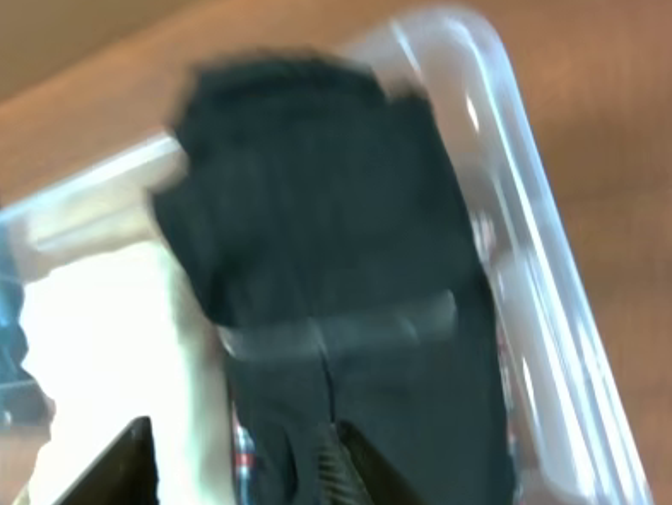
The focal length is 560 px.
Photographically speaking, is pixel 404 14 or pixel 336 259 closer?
pixel 336 259

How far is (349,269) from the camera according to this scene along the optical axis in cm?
23.8

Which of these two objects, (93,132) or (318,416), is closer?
(318,416)

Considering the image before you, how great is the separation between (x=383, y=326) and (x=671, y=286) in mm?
158

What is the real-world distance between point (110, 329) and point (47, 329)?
59mm

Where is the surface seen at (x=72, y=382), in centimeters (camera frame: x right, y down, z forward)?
(-16.6, 8.3, 33.2)

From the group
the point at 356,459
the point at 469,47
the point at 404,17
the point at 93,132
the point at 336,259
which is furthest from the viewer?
the point at 93,132

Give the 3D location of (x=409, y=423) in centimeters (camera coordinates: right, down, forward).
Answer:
(2.7, 6.6, 22.3)

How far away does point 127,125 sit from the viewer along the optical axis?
45.1cm

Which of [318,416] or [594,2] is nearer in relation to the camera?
[318,416]

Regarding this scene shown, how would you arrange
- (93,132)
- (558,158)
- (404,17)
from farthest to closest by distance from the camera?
(93,132), (404,17), (558,158)

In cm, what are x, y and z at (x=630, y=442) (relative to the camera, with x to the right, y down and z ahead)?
(14.0, 9.2, 29.3)

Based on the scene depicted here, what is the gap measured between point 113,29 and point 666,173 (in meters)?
0.411

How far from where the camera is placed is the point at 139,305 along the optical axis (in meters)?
0.318

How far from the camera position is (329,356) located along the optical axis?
0.763ft

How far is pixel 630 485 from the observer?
0.290 m

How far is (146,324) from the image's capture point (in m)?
0.314

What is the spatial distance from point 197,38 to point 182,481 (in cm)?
33.3

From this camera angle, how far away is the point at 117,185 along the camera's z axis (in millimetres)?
275

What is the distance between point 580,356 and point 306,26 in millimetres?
278

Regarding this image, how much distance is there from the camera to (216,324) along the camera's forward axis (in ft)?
0.839

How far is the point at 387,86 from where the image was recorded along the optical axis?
0.771ft

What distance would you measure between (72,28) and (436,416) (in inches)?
16.51
